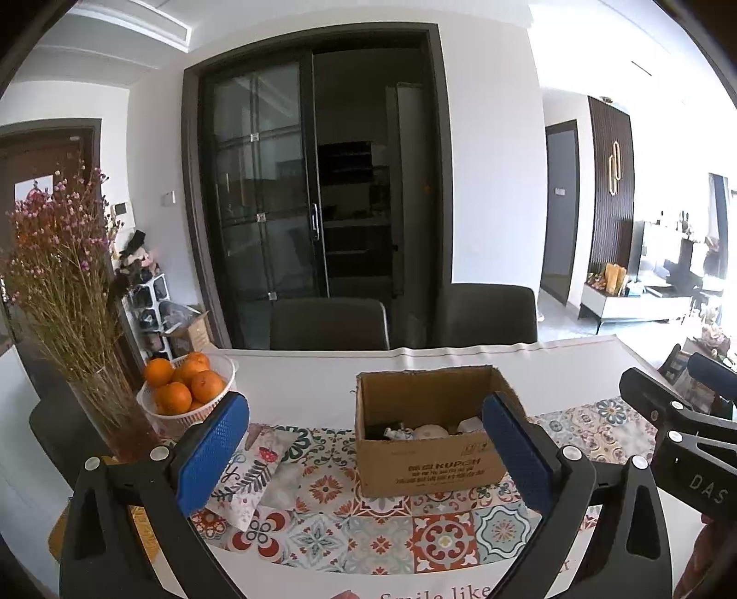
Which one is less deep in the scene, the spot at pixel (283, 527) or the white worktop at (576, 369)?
The spot at pixel (283, 527)
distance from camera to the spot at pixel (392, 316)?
194.6 centimetres
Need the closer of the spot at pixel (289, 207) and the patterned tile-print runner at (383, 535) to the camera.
The patterned tile-print runner at (383, 535)
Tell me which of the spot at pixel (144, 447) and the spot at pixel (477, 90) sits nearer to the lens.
The spot at pixel (144, 447)
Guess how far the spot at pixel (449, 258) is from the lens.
149.8 centimetres
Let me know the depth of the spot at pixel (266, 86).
121.2 centimetres
